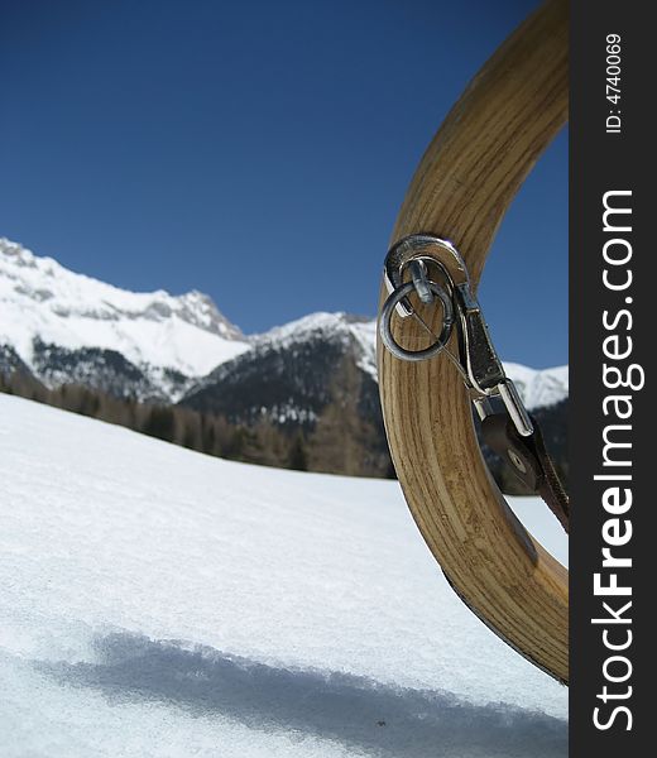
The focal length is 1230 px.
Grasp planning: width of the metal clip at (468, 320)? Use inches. 1.3
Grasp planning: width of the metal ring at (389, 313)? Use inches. 1.1
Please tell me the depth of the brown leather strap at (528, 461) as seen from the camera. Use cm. 43.7
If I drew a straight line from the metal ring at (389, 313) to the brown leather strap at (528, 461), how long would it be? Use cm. 7.4
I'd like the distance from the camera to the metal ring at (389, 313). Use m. 0.422
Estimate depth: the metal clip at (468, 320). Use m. 0.423
